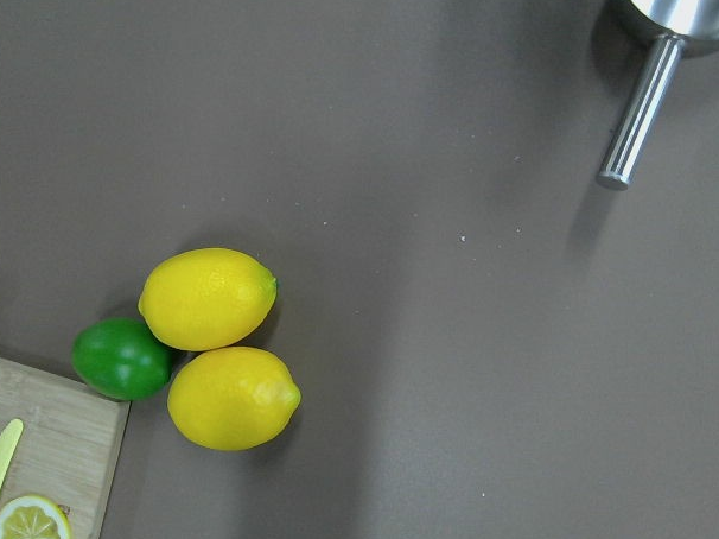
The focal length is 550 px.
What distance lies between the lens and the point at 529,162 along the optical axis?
372mm

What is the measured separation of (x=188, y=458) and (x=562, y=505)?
0.868 ft

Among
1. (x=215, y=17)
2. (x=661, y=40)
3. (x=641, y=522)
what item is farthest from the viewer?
(x=215, y=17)

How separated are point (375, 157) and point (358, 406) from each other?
0.176m

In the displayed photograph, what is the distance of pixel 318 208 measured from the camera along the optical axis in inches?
15.40

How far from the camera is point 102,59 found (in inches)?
16.35

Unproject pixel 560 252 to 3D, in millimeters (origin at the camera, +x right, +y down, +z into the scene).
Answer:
(135, -12, 368)

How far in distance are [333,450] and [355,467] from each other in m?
0.019

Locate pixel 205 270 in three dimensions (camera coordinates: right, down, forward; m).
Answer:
(-0.097, 0.000, 0.347)

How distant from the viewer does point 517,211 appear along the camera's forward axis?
37.2 centimetres

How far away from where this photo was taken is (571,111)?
368 millimetres

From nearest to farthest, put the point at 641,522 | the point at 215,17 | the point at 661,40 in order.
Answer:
the point at 661,40 < the point at 641,522 < the point at 215,17

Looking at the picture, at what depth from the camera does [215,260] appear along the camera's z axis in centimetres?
35.1

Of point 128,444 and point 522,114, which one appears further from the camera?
point 128,444

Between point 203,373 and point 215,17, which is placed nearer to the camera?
point 203,373

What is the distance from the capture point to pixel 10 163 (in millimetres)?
425

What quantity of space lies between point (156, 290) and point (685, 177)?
35.0 centimetres

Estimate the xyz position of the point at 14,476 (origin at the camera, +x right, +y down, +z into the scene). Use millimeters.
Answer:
(-254, 153, 405)

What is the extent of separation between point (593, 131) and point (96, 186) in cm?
36.0

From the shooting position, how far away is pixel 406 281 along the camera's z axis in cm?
38.2

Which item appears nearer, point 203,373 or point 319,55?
point 203,373

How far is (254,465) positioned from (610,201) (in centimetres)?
30.8

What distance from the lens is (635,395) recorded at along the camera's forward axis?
361 millimetres
